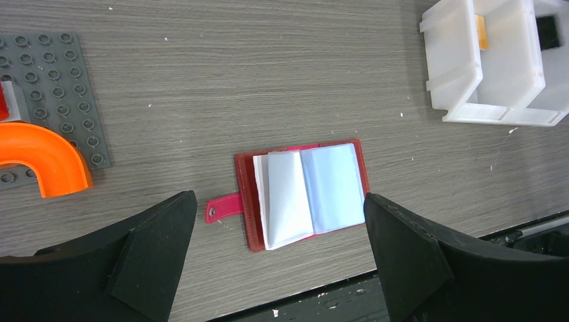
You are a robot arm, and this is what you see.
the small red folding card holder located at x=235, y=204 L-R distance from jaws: 4.7 centimetres left.
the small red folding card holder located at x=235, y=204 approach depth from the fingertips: 7.8 centimetres.
